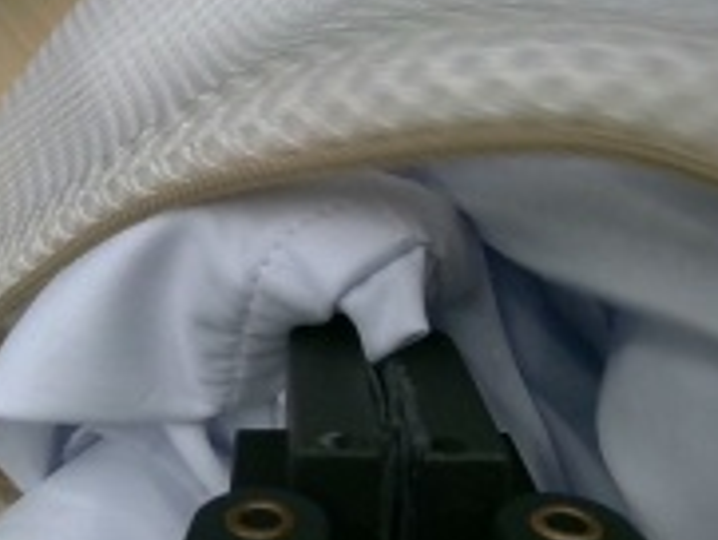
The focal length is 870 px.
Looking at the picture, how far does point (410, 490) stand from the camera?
0.075 metres

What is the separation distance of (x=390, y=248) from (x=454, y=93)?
0.87 inches

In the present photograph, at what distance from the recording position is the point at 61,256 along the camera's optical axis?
0.306 ft

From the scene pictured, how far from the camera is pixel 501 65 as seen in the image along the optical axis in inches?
2.95

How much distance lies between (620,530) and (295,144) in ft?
0.143

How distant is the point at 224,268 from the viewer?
0.092 m

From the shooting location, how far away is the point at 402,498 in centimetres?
7.7

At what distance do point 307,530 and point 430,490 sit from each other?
0.040ft

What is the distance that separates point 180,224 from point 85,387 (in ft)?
0.068

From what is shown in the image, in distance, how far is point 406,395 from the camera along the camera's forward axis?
8.4 centimetres

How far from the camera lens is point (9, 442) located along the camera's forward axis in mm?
103

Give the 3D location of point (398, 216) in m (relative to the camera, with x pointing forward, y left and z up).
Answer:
(0.095, -0.004, 0.006)

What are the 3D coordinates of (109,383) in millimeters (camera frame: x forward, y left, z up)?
(92, 28, -12)

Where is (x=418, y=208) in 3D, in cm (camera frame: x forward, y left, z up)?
(9.7, -0.6, 0.7)

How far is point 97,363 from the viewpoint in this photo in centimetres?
9.1

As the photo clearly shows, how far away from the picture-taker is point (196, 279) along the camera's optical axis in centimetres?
9.2
